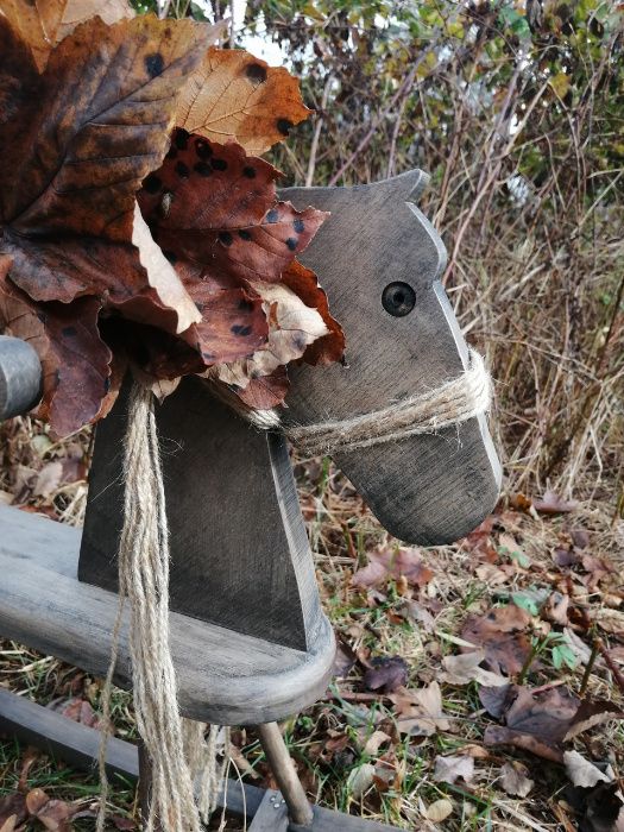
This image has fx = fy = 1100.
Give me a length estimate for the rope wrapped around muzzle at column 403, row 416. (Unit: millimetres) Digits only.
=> 128
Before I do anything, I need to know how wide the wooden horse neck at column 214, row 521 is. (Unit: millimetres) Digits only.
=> 150
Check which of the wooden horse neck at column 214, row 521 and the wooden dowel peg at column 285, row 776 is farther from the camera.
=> wooden dowel peg
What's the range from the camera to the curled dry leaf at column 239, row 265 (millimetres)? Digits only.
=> 676
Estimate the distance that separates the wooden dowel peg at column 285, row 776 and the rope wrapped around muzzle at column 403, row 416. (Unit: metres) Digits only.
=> 0.378
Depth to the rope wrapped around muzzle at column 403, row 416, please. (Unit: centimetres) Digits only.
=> 70.0
